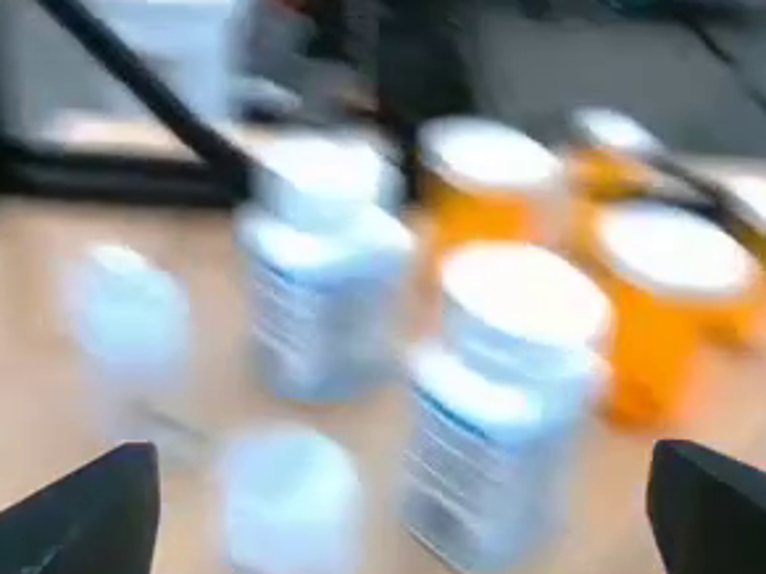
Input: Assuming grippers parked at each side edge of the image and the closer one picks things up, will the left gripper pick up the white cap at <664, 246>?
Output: no
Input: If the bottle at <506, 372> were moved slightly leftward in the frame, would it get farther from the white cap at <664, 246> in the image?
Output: yes
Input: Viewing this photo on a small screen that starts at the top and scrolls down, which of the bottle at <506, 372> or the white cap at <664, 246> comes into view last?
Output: the bottle
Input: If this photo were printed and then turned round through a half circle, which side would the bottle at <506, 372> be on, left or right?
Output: left
